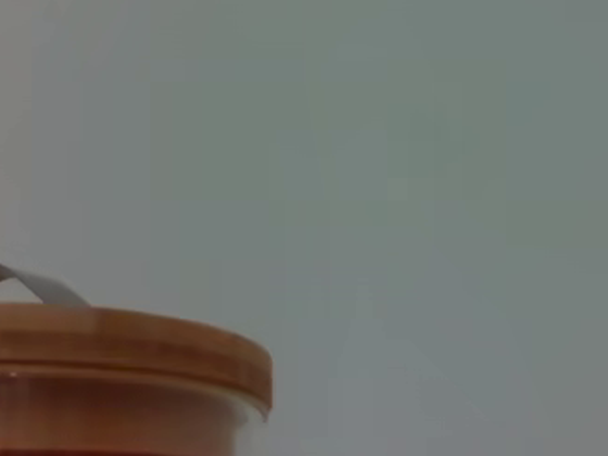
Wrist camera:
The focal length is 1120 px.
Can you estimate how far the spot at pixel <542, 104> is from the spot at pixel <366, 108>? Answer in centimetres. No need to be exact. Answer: About 7 centimetres apart.
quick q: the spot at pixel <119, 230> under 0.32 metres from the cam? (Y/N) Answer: N.
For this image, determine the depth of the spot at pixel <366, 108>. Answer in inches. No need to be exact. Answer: Somewhere near 17 inches.
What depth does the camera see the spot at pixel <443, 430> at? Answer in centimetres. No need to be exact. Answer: The depth is 41 centimetres.
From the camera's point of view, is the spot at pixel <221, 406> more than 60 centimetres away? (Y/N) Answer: N.
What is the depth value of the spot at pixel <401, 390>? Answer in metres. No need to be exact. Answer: The spot at pixel <401, 390> sits about 0.42 metres away.
